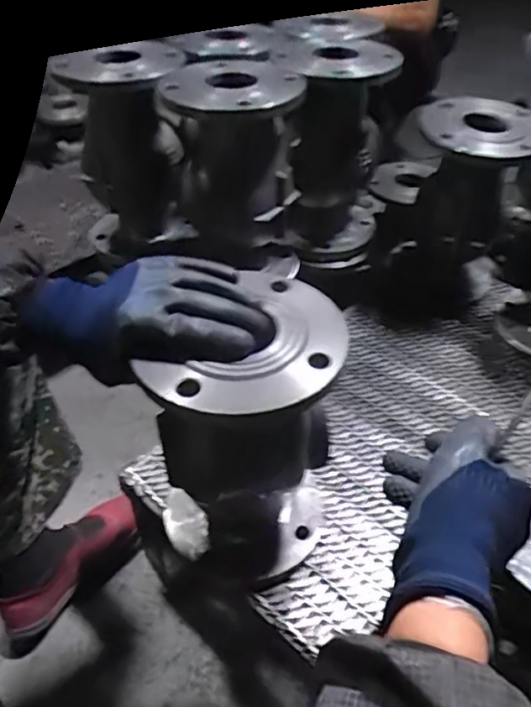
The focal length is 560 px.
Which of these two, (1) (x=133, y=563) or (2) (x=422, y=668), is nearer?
(2) (x=422, y=668)

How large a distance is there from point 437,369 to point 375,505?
263 mm

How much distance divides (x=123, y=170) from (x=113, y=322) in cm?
40.1

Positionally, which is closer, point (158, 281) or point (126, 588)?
point (158, 281)

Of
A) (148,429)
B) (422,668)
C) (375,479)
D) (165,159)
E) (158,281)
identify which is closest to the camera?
(422,668)

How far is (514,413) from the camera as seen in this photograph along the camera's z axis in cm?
75.1

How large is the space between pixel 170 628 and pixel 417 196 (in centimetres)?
77.1

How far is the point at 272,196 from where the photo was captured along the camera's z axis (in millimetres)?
699

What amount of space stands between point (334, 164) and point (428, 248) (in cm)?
20.5

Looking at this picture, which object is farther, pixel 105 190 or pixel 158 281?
pixel 105 190

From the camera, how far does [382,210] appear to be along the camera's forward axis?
1.07m

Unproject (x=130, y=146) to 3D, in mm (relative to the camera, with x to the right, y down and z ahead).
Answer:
(-179, -276, 743)

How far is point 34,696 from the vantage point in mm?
674

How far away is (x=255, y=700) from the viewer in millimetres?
687

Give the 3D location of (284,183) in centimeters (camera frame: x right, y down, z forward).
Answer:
(2.4, -21.4, 70.2)

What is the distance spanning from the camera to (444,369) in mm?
825

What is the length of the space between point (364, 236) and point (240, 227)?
25.2cm

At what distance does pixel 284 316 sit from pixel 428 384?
1.334ft

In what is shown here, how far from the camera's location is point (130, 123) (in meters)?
0.72

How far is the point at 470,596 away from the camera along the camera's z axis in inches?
10.64

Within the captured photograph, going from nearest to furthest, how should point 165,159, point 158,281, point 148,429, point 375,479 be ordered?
point 158,281, point 375,479, point 165,159, point 148,429

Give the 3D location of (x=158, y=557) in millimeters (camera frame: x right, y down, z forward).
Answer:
(-151, 287, 786)

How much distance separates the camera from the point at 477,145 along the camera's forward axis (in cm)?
72.7
